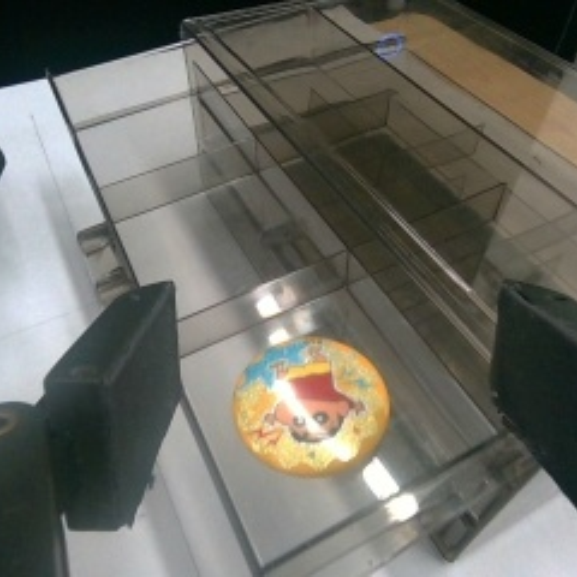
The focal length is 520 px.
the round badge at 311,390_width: 4.2 centimeters
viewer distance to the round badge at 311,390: 14.6 centimeters
